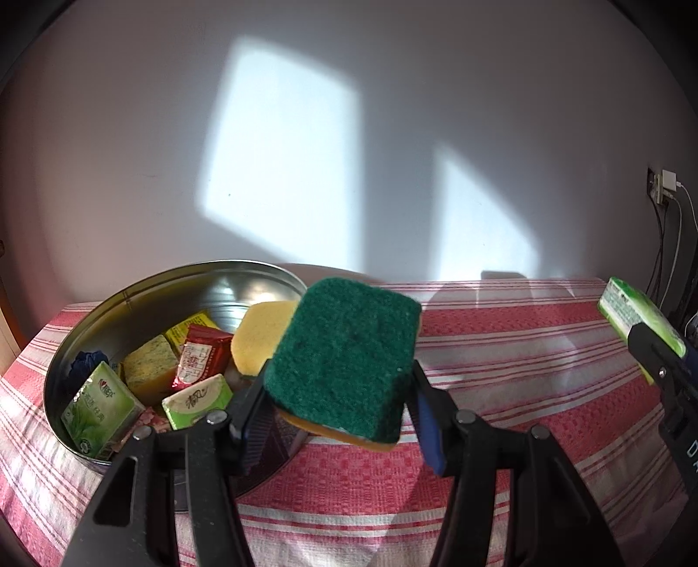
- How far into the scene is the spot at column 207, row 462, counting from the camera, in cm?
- 5.3 cm
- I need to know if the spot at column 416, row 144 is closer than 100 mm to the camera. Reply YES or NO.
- NO
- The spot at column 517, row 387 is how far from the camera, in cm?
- 18.7 cm
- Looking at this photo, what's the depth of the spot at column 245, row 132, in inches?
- 10.7 in
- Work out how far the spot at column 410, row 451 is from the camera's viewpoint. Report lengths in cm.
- 15.4 cm
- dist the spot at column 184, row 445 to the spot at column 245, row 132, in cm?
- 33.3 cm
